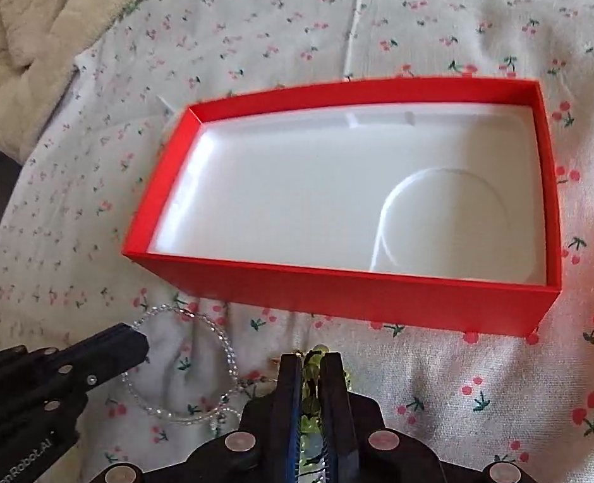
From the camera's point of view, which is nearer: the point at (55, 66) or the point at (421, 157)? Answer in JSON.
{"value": "point at (421, 157)"}
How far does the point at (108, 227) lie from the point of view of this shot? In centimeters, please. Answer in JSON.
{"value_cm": 26.8}
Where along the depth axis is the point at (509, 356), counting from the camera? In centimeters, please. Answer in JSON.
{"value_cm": 13.7}
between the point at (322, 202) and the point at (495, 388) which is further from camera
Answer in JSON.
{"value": "point at (322, 202)"}
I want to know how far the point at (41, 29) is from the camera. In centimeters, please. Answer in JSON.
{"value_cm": 49.7}
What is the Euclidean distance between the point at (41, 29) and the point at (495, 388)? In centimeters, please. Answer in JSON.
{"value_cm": 77.4}
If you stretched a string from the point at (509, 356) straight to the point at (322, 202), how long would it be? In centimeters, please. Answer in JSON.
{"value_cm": 10.2}
